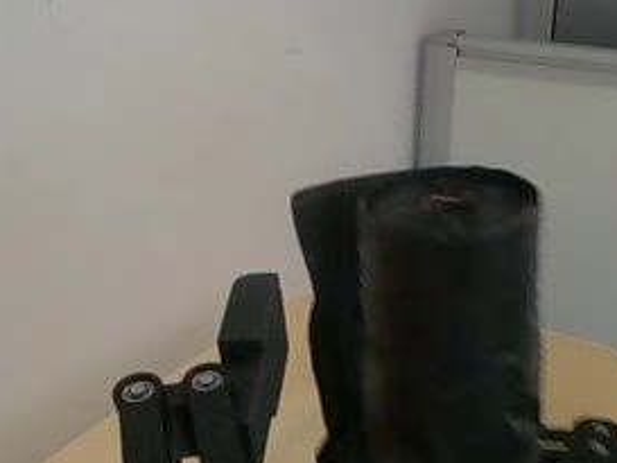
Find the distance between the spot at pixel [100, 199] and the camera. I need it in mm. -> 541 mm.
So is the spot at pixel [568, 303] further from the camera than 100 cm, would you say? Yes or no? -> No.
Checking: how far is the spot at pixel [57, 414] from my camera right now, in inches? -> 21.4 in.
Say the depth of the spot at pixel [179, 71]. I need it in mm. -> 575 mm.
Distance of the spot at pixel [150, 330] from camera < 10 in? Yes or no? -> No.
